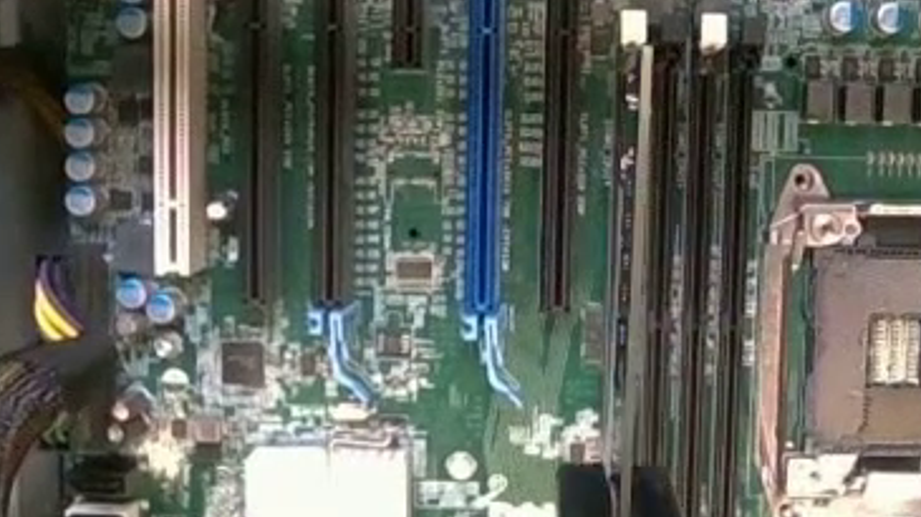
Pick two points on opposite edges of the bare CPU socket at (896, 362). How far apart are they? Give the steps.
Physical size ≈ 5.6 cm
Endpoints: (892, 451), (902, 252)
Apparent size = √((902 − 892)² + (451 − 252)²) = 199 px
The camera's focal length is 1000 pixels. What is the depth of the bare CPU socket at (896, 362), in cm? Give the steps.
Depth = focal length × physical size ÷ apparent size = 1000 × 5.6 ÷ 199 = 28.1 cm
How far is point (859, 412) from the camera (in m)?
0.276
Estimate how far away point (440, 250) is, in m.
0.275
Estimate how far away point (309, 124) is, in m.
0.273
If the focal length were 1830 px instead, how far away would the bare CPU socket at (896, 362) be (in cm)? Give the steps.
Depth = focal length × physical size ÷ apparent size = 1830 × 5.6 ÷ 199 = 51.5 cm
